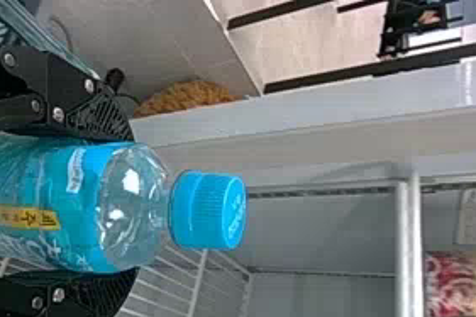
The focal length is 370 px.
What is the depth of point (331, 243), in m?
0.47
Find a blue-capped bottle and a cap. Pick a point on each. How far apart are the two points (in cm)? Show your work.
Blue-capped bottle: pixel (65, 204), depth ≈ 13.7 cm
Cap: pixel (207, 204), depth ≈ 14.7 cm
Difference in the image plane ≈ 5.2 cm
Depth difference = 14.7 − 13.7 = 1.0 cm
Distance = √(difference in the image plane² + depth difference²) = √(5.2² + 1.0²) = 5.3 cm
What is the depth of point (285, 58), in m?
1.58
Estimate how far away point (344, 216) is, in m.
0.39
